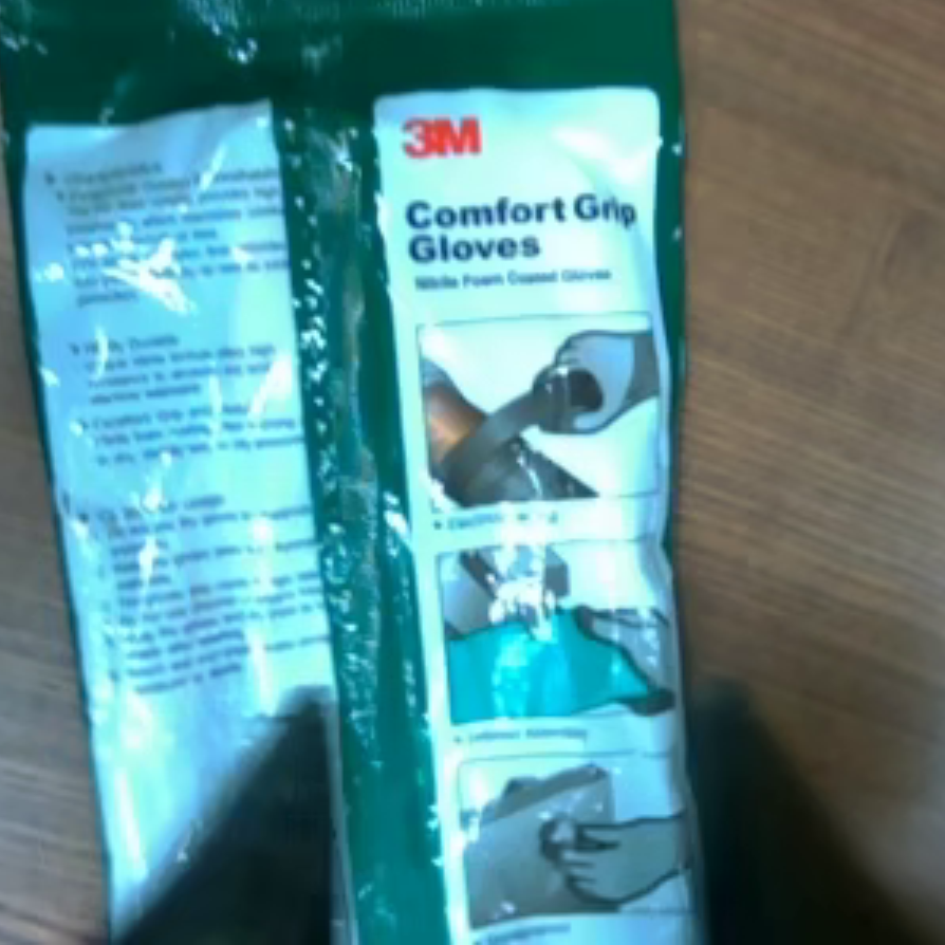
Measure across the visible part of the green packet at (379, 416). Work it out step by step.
True size: about 13.0 cm
Opposite edges: (41, 425), (675, 410)
Size in pixels = sqrt((675 - 41)^2 + (425 - 410)^2) = 634 px
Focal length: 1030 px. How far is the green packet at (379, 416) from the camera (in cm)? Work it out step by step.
Depth = focal length * true size / size in pixels = 1030 * 13.0 / 634 = 21.1 cm
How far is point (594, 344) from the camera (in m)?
0.217
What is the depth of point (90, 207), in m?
0.206
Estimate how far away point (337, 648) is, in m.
0.216
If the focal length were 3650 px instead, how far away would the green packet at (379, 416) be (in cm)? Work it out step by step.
Depth = focal length * true size / size in pixels = 3650 * 13.0 / 634 = 74.8 cm
